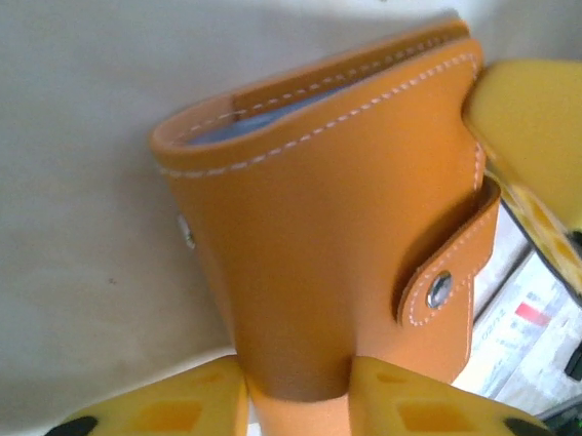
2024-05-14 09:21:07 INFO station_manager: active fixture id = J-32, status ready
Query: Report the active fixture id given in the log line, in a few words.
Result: J-32
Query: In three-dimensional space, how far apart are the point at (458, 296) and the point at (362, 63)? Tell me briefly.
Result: Best guess: 0.068 m.
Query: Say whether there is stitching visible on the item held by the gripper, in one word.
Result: Yes
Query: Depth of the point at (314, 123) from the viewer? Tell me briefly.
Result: Looks like 0.065 m.
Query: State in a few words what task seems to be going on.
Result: Gripping a wallet-like leather case
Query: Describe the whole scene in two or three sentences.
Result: An orange-brown leather-look wallet or card holder with pale stitching and a metal snap sits between two yellow gripper fingers. It is over a plain light surface. At the right are another yellow object and a white item with printing and a red mark.
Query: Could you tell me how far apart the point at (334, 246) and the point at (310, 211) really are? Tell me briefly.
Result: Somewhere around 0.010 m.
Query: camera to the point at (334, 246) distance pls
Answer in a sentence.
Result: It's about 0.076 m away.
